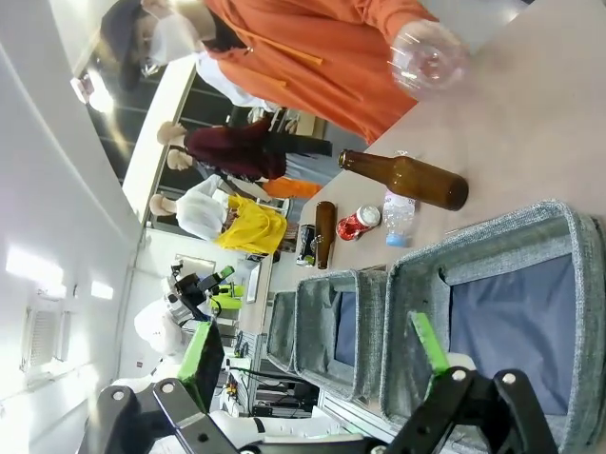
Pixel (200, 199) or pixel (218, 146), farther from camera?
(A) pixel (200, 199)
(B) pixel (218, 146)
A
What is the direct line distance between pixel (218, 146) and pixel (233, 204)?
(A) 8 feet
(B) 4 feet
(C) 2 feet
C
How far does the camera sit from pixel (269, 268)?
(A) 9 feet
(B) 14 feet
A
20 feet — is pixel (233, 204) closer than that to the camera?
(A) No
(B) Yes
B
